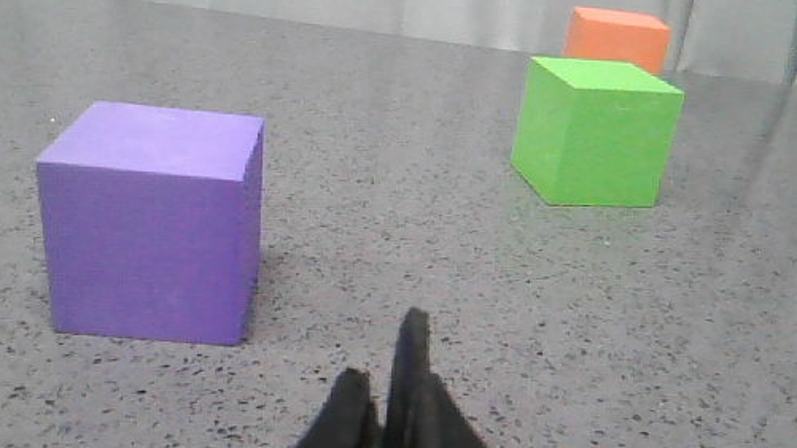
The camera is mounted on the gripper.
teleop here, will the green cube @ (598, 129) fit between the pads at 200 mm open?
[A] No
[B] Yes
[B]
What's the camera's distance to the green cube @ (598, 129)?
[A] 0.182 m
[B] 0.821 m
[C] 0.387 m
[C]
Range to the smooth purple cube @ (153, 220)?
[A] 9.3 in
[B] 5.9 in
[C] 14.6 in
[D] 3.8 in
[A]
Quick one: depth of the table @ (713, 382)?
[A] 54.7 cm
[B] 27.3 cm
[B]
